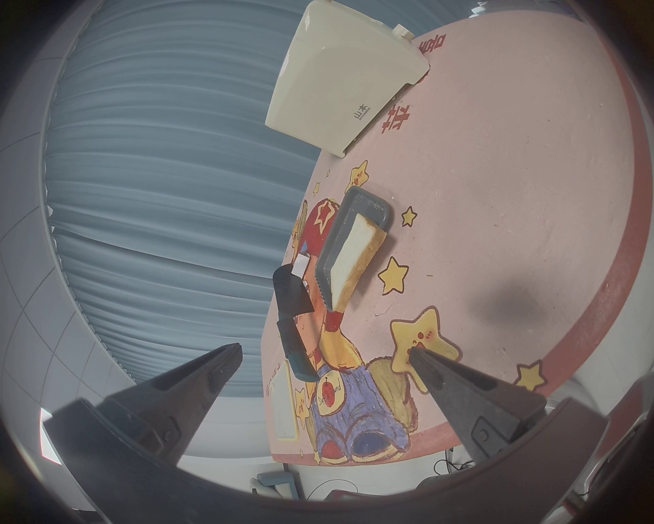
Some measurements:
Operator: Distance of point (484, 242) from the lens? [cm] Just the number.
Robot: 9.0
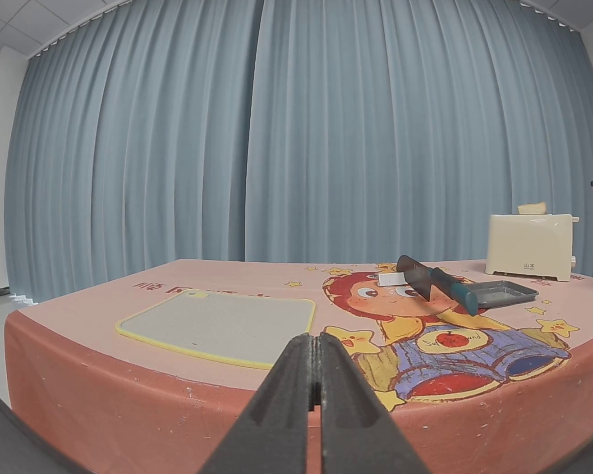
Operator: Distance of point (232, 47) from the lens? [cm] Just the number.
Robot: 117.1
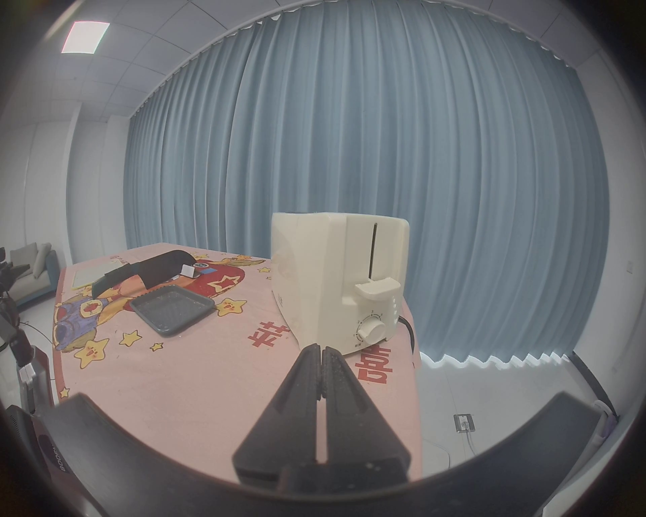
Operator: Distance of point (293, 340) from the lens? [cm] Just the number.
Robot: 21.3
